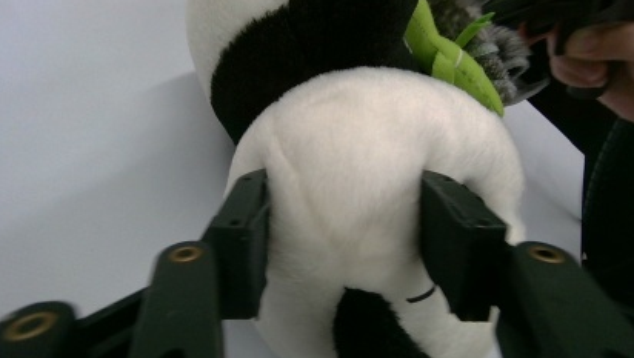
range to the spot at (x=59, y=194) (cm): 14.6
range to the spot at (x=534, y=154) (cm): 40.9
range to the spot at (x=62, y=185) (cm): 14.8
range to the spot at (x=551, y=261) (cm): 6.5
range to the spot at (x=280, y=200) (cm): 9.2
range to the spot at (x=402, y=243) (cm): 9.5
